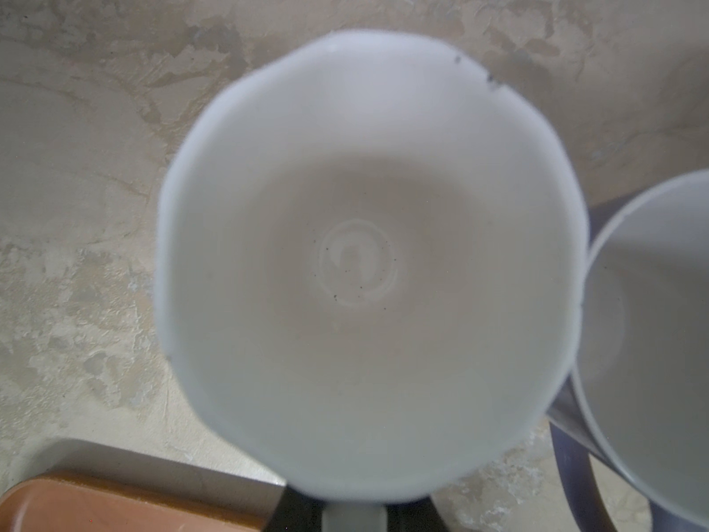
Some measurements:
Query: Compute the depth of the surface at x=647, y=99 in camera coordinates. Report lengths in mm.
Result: About 166 mm
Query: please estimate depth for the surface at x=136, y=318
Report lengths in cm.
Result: About 17.8 cm
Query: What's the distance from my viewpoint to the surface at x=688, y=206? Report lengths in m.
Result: About 0.092 m
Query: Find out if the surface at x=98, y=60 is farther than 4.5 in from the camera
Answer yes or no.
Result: Yes
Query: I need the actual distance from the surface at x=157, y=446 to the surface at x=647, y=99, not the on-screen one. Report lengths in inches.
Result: About 13.1 in
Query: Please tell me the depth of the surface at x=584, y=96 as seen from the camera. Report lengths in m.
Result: About 0.168 m
